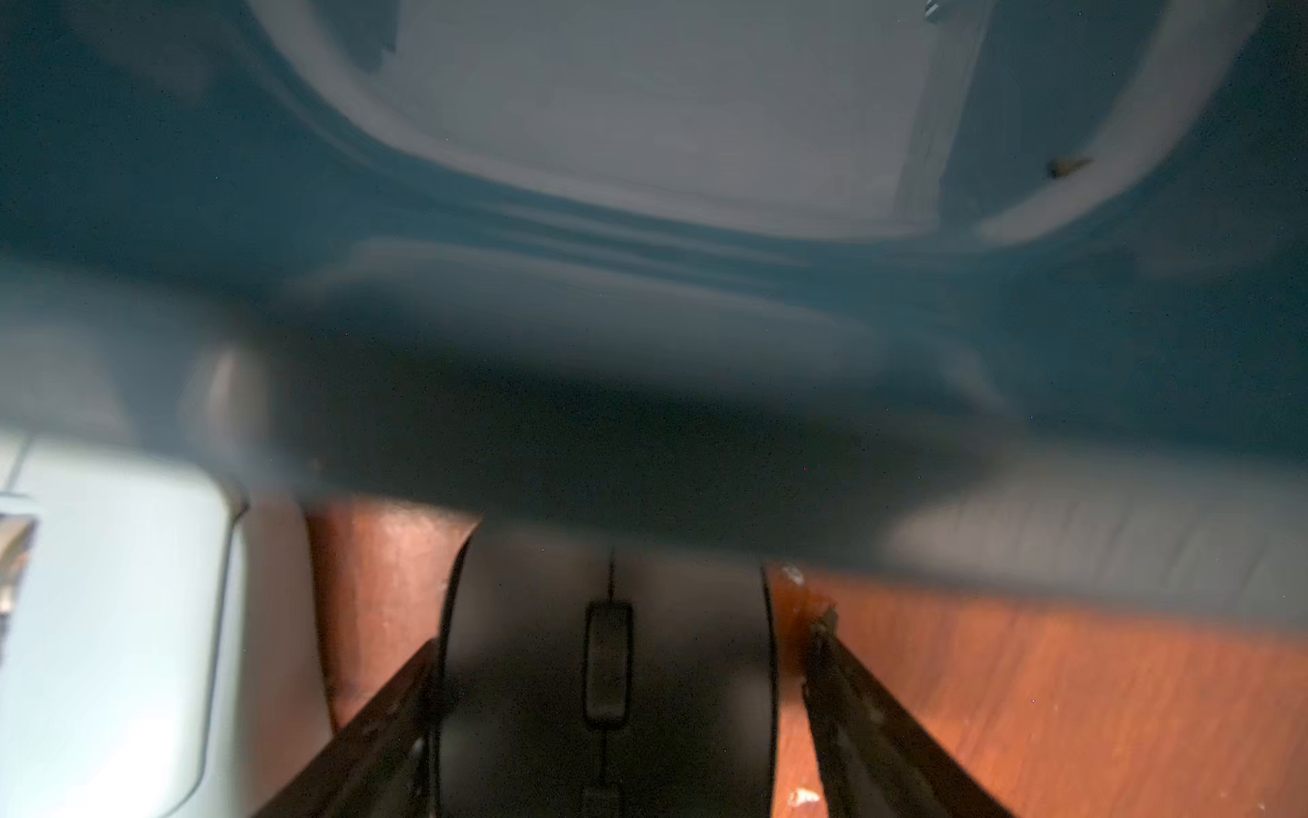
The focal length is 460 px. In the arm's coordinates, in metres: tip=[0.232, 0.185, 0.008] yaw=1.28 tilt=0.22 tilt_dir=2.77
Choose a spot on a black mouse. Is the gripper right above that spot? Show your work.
Black mouse: at (606, 662)
Going straight down, the gripper lands at: (642, 667)
Gap right in the image ≈ -0.006 m
Gap up in the image ≈ 0.021 m
Image right, in the arm's axes = (cos(yaw), sin(yaw)) = (cos(1.28), sin(1.28)) = (0.287, 0.958)
Image up, in the arm's axes = (-sin(yaw), cos(yaw)) = (-0.958, 0.287)
Move = gap right × image right + gap up × image up = -0.006 × (0.287, 0.958) + 0.021 × (-0.958, 0.287) = (-0.022, 0.000) m
Target = tip + move = (0.232, 0.185) + (-0.022, 0.000) = (0.210, 0.185) m
Length of the move = √((-0.022)² + 0.000²) = 0.022 m
Lined up (within 0.02 m)? 0.022 ≥ 0.02, so no
